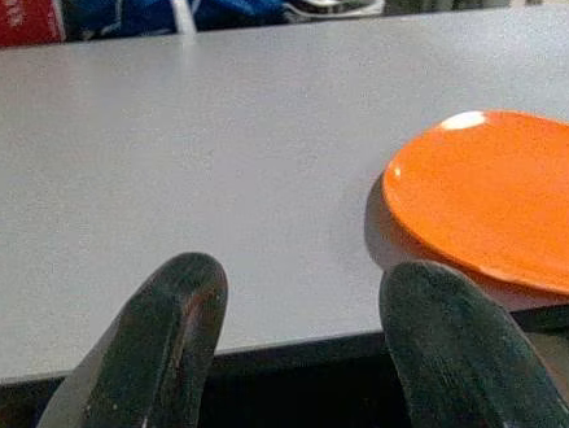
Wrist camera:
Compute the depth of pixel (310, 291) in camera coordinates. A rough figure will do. 27 cm
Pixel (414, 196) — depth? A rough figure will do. 34 cm
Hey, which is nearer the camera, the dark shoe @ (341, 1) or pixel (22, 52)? pixel (22, 52)
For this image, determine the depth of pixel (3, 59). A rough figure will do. 76 cm
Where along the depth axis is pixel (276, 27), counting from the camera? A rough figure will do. 84 cm
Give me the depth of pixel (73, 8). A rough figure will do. 87 cm
